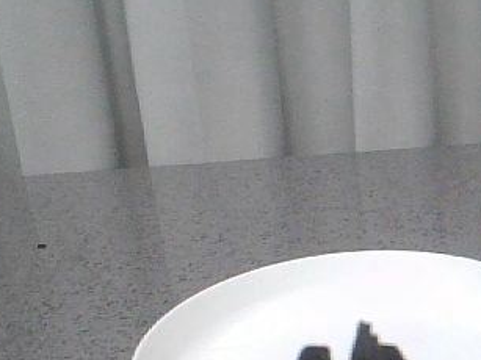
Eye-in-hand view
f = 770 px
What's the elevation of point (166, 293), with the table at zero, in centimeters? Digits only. 0.0
